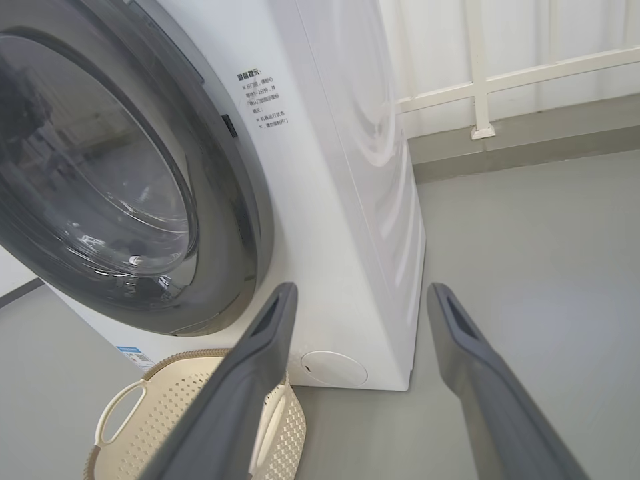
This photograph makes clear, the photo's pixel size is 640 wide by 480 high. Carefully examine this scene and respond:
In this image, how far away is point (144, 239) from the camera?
1.539ft

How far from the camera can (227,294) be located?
382 millimetres

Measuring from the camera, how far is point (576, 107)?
3.070ft

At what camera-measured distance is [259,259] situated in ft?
1.105

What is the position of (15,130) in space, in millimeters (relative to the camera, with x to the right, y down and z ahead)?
(-362, -131, 406)

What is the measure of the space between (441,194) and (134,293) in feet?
2.691

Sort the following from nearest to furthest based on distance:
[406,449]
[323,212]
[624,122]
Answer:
[323,212] → [406,449] → [624,122]

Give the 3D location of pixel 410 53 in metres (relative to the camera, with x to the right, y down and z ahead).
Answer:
(0.271, -0.560, 0.944)

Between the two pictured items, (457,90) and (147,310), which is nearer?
(147,310)

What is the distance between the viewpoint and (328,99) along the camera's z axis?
31.1 cm

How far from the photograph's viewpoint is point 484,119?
955 mm

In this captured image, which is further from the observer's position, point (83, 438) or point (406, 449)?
point (83, 438)

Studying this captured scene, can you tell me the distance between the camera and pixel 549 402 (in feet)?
1.353

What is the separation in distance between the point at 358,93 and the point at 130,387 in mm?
563

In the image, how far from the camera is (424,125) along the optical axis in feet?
3.529

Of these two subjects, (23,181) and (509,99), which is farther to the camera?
(509,99)

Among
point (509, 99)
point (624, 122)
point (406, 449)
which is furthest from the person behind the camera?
point (509, 99)

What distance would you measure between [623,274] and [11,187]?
0.966 metres

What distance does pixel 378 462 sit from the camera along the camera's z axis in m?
0.441

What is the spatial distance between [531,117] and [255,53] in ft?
3.576

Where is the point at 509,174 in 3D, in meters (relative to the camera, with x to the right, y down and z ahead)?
(0.564, -0.195, 0.912)

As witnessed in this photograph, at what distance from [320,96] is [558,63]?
3.095ft

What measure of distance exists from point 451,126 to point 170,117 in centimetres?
100.5
